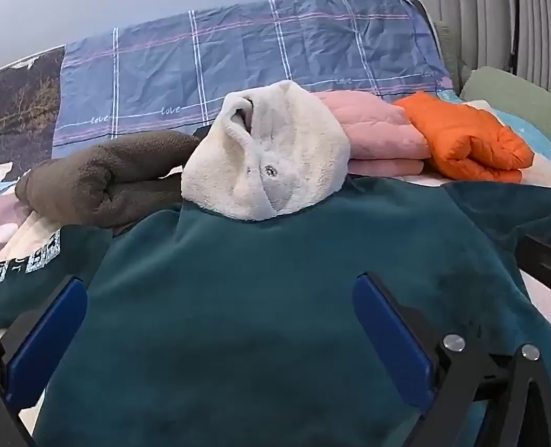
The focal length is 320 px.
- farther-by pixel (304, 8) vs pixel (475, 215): 0.641 metres
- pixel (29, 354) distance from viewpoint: 0.060 metres
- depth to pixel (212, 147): 0.467 metres
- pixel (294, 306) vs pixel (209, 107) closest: pixel (294, 306)
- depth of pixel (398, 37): 1.046 metres
